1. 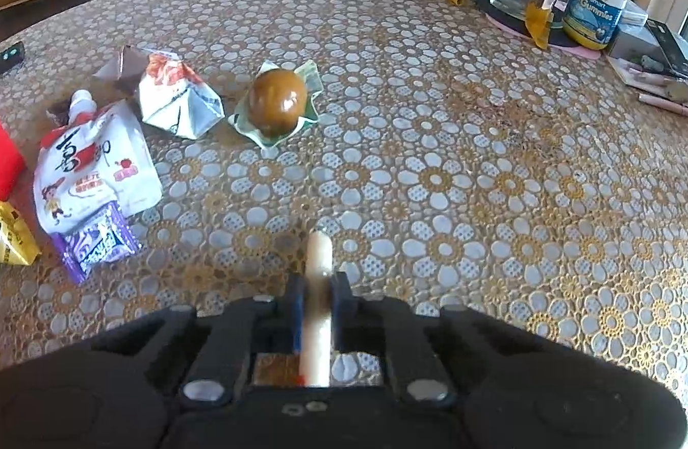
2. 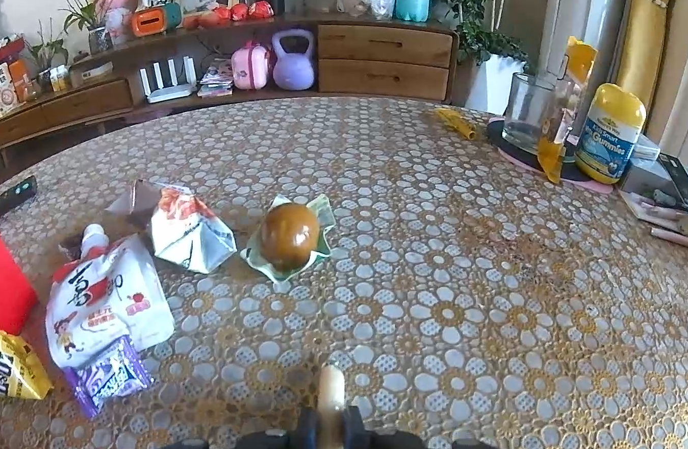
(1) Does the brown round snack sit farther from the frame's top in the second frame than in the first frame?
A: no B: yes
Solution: B: yes
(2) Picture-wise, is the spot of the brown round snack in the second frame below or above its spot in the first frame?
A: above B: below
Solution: B: below
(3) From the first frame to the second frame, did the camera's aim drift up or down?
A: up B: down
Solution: A: up
